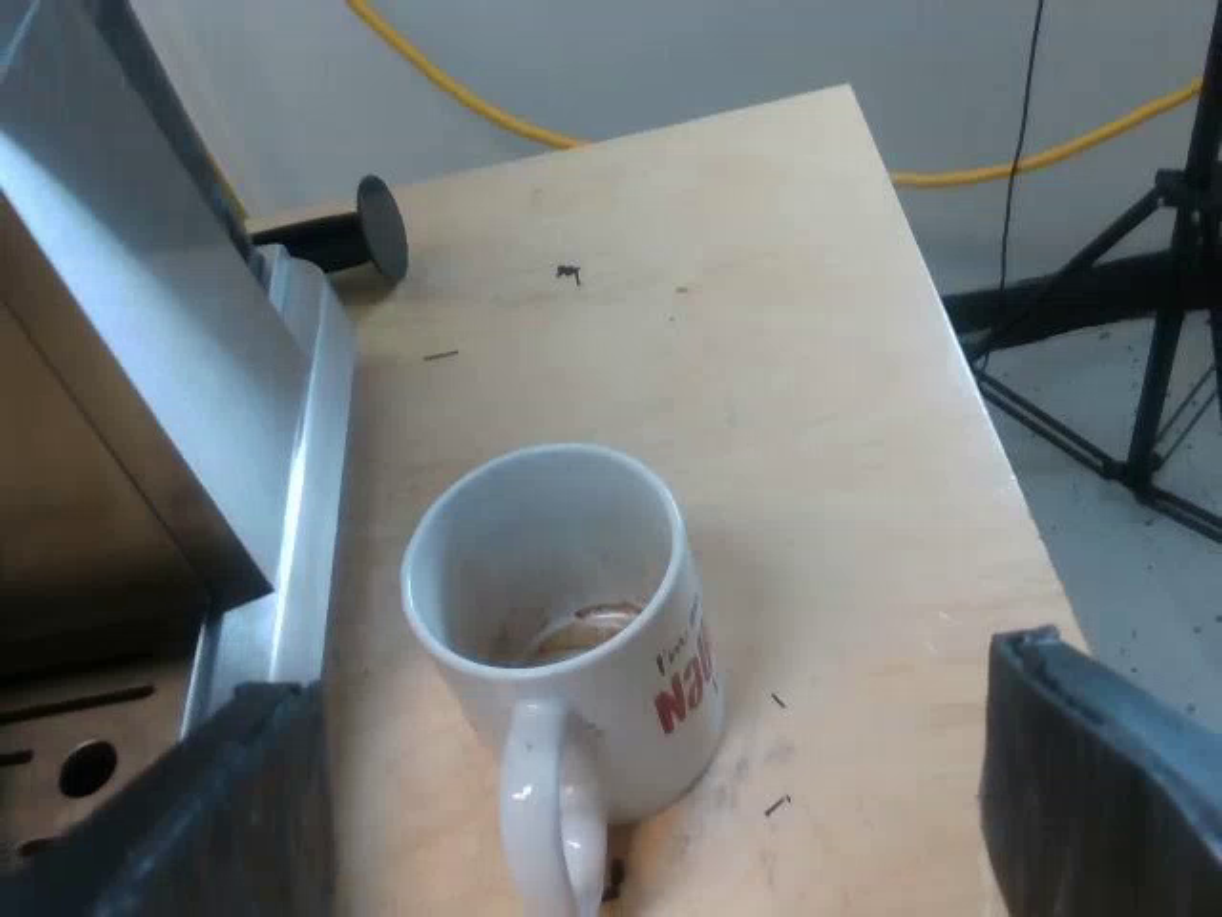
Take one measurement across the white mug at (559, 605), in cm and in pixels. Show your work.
Actual size ≈ 12.0 cm
Edges: (500, 459), (645, 814)
Size in pixels = √((645 − 500)² + (814 − 459)²) = 383 px
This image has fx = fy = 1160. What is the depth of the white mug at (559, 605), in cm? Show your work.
Distance = focal length × actual size / size in pixels = 1160 × 12.0 / 383 = 36.3 cm
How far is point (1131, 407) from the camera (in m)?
1.435
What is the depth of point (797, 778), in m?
0.372
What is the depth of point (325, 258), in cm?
56.0
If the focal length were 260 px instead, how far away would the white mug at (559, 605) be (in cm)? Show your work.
Distance = focal length × actual size / size in pixels = 260 × 12.0 / 383 = 8.1 cm
